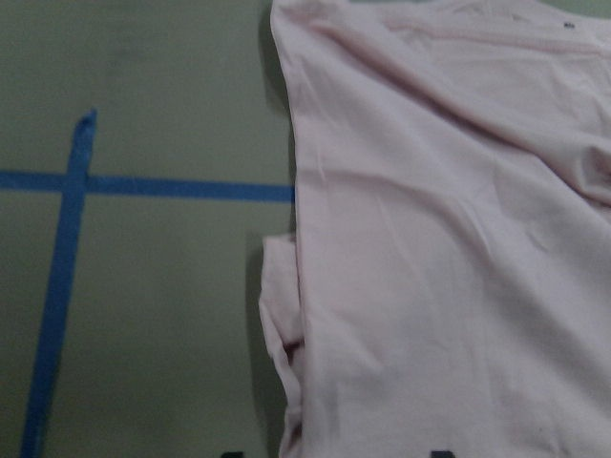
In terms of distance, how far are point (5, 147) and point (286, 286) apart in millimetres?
146

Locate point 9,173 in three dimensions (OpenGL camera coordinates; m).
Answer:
(-0.136, 0.027, -0.202)

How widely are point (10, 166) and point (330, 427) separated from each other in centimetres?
18.7

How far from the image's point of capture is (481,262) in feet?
0.76

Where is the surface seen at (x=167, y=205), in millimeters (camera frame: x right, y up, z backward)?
(-66, 13, -213)

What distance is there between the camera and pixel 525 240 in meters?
0.24

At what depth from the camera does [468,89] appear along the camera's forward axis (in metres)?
0.27

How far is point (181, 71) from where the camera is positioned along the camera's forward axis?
23.6cm

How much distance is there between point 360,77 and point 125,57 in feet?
0.42

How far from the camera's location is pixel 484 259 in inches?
9.12

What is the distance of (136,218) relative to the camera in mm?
209

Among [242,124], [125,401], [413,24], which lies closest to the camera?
[125,401]

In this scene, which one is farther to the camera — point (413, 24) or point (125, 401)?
point (413, 24)

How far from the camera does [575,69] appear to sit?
0.30m

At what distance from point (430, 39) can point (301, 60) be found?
86mm

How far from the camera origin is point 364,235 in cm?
22.6

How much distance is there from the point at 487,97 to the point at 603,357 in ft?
0.52

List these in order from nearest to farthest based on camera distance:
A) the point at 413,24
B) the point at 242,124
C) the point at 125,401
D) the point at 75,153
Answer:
the point at 125,401 < the point at 75,153 < the point at 242,124 < the point at 413,24

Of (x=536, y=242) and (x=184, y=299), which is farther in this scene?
(x=536, y=242)

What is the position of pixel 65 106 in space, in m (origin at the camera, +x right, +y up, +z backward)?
(-0.118, 0.062, -0.217)

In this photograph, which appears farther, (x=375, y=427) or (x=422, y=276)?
(x=422, y=276)

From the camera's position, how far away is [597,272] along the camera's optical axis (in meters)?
0.25
